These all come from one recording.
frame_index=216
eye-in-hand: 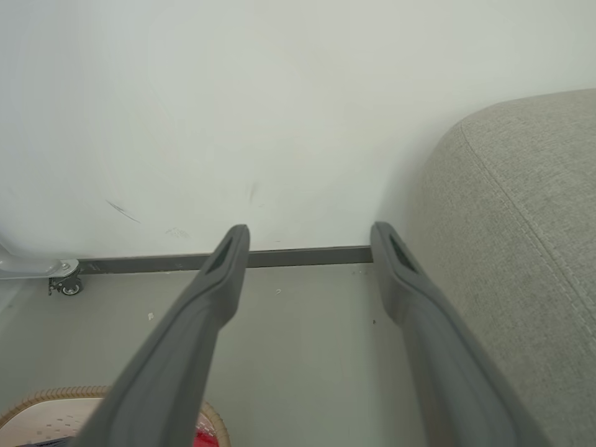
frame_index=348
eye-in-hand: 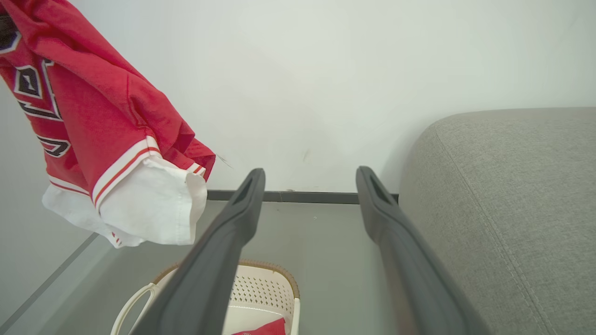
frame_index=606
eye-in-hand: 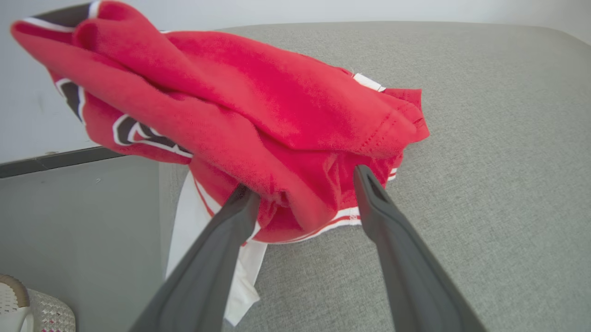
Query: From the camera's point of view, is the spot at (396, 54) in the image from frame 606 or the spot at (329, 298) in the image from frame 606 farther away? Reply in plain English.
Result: The spot at (396, 54) in the image from frame 606 is farther.
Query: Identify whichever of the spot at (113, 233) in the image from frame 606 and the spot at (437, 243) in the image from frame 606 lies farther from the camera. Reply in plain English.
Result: Probably the spot at (113, 233) in the image from frame 606.
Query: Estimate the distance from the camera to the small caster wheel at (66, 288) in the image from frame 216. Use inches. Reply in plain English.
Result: I'd say 25.3 in.
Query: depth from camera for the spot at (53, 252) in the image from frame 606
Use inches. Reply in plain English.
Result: Close to 16.2 in.
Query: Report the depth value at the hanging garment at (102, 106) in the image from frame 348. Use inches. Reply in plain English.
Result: The camera is 7.8 in from the hanging garment at (102, 106) in the image from frame 348.
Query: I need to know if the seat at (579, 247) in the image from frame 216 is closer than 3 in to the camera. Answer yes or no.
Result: No.
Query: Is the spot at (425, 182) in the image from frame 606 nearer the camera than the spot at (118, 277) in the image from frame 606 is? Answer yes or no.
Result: Yes.
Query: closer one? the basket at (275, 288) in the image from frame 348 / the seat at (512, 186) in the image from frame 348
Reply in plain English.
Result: The seat is closest.
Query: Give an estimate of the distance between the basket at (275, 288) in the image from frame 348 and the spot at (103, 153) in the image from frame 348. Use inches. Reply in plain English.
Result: Straight line: 15.5 in.
